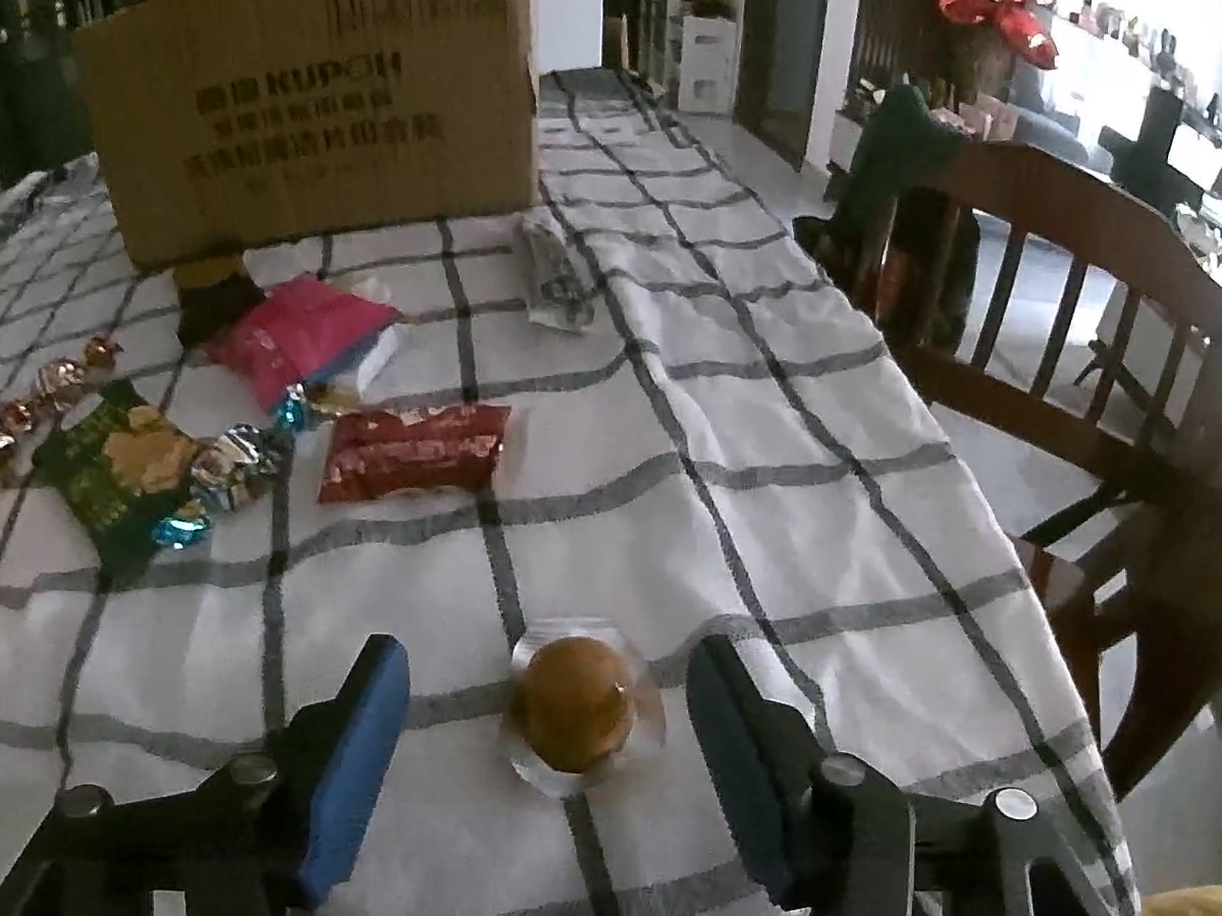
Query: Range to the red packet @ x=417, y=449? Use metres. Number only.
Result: 0.164
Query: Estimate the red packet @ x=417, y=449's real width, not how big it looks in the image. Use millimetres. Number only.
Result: 23
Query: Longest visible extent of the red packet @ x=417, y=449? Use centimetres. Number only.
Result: 4.8
